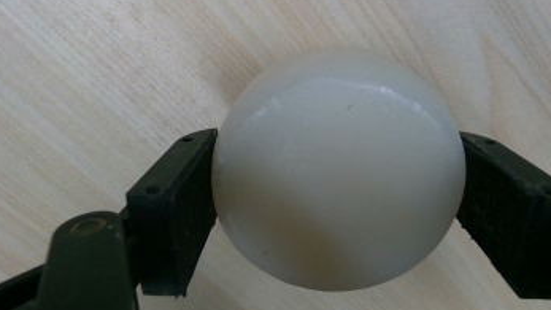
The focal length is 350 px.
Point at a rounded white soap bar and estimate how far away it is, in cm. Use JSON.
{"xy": [339, 166], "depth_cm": 7.7}
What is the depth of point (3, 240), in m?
0.14
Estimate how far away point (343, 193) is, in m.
0.08
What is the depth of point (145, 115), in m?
0.13
